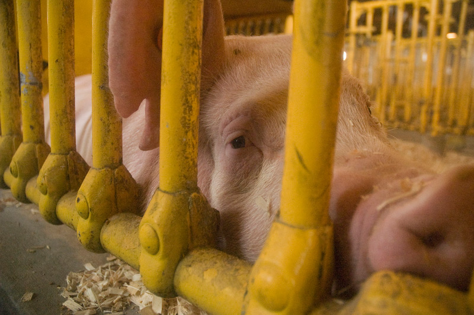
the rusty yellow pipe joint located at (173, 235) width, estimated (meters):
0.075
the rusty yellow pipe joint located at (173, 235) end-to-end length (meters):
0.106
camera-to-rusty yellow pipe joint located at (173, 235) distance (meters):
0.479
